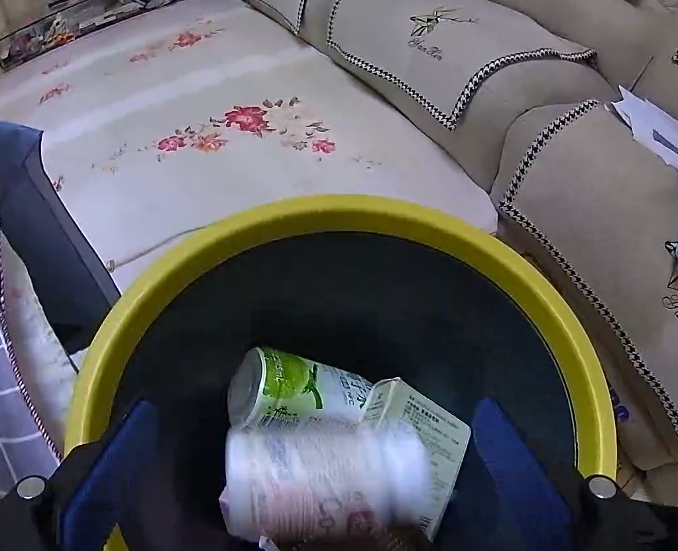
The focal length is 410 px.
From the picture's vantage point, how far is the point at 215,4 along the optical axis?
1.586 metres

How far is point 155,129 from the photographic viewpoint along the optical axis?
0.984m

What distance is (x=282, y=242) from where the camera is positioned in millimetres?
201

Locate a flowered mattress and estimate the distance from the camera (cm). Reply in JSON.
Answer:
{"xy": [209, 121], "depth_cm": 100.3}

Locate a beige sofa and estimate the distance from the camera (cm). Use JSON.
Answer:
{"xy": [613, 253], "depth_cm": 57.5}

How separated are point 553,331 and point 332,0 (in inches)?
47.87

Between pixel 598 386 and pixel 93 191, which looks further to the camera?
pixel 93 191

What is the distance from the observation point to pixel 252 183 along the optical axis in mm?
861

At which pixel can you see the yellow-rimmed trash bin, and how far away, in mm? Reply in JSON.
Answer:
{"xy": [596, 386], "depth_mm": 149}

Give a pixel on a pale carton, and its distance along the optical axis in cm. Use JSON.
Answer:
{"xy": [421, 419], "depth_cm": 23.1}

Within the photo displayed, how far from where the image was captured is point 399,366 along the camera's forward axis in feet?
0.866

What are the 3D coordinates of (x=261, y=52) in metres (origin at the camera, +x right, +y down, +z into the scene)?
(-0.255, -0.774, 1.246)

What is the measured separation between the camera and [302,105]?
1050mm

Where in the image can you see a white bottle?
(325, 485)

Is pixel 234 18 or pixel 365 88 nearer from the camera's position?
pixel 365 88

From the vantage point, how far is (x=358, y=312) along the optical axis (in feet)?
0.792

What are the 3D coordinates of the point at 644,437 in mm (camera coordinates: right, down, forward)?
(647, 324, 624)

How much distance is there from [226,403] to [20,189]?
0.300 metres

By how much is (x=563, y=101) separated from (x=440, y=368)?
76.7 cm

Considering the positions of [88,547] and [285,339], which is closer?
[88,547]

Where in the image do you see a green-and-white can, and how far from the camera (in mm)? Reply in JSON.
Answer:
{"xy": [288, 389], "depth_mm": 229}

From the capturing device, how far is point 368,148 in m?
0.945

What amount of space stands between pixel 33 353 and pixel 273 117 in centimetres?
95.3
